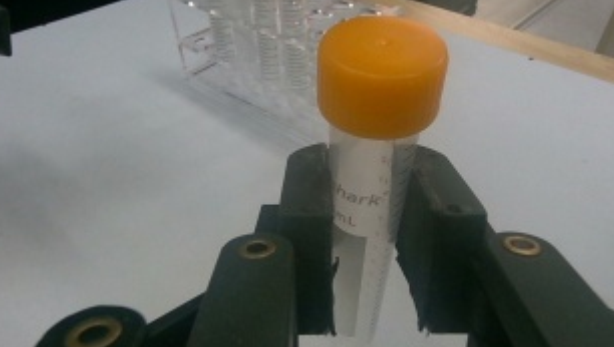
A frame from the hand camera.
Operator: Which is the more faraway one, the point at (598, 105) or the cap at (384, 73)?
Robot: My answer is the point at (598, 105).
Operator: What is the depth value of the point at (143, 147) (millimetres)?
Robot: Its depth is about 301mm.
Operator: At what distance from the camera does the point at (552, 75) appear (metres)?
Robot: Roughly 0.37m.
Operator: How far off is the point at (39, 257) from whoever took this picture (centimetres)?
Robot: About 23cm.
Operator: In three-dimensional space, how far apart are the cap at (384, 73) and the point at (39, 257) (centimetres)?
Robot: Roughly 24cm in a straight line.
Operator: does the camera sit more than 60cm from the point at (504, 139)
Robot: No
